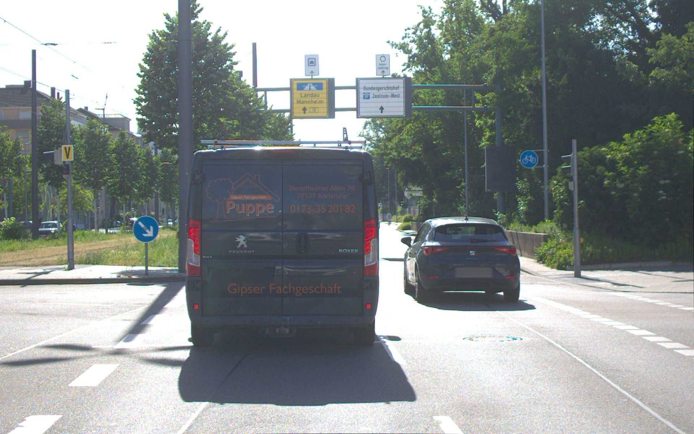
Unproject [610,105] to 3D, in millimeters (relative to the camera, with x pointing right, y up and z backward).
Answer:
(9009, 3611, -42018)

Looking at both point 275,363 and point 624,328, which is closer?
point 275,363

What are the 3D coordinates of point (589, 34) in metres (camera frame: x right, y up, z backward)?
(9.30, 6.70, -47.00)

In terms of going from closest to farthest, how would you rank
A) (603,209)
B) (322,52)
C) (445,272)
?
(445,272), (603,209), (322,52)

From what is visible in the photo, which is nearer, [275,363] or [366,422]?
[366,422]

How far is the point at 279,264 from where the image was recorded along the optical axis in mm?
12432

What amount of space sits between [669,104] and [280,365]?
30.5m

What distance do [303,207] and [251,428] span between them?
415 cm

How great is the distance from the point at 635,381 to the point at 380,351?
125 inches

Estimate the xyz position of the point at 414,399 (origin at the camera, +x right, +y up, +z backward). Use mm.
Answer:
(554, -1485, -9890)

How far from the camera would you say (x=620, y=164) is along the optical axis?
1443 inches

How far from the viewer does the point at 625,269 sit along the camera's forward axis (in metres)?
33.0

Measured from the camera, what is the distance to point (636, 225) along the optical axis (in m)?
36.5

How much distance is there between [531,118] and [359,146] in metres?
36.7

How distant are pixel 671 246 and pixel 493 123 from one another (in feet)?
83.7

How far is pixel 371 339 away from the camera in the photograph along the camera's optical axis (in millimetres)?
13096

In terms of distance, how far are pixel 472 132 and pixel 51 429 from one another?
62.6 meters

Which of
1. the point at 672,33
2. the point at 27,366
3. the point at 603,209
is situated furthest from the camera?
the point at 672,33

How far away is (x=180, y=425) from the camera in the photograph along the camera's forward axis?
8718 millimetres

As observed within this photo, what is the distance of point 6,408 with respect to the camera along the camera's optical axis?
9.39m

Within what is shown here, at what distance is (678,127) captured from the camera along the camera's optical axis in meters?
35.9

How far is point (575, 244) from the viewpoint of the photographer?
3557 centimetres
